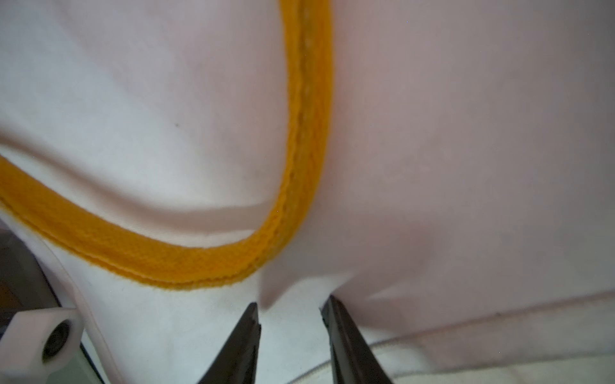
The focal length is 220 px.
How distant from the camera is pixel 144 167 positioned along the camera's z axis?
9.2 centimetres

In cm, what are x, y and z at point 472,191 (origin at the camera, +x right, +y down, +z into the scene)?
(5.1, 0.0, 6.2)

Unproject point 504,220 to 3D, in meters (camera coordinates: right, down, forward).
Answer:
(0.060, 0.008, 0.062)

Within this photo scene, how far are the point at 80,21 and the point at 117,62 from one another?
0.017m

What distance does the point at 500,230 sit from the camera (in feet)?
0.209

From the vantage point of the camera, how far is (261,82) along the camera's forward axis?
0.214 ft

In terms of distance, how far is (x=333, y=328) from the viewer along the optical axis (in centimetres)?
8.3

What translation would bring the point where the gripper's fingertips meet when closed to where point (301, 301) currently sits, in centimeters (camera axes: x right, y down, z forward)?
(0.1, -0.5, 0.1)

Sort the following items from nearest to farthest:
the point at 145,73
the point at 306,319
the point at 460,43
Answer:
the point at 460,43, the point at 145,73, the point at 306,319

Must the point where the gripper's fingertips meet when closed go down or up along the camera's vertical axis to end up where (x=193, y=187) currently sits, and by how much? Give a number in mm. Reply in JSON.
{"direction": "up", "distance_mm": 53}

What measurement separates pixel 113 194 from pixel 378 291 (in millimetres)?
125

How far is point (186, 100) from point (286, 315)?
0.311 ft

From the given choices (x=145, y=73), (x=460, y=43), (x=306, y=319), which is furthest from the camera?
(x=306, y=319)

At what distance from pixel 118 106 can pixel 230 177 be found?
5.0 cm

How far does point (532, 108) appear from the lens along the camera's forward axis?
5.2 centimetres

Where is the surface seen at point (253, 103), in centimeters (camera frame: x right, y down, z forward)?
(-1.4, -2.6, 6.9)

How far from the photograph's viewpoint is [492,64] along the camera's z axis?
0.052 m

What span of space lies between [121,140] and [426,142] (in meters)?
0.113

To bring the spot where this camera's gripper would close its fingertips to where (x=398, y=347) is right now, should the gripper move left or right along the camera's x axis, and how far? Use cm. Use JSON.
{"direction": "right", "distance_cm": 4.1}

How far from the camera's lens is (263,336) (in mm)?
114

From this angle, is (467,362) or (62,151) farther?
(62,151)

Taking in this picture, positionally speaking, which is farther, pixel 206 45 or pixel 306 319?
pixel 306 319

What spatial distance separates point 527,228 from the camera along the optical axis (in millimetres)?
61

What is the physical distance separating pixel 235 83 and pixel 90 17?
59 millimetres

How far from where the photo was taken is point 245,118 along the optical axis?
0.238ft

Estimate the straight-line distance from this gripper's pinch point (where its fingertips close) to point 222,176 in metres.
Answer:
0.065
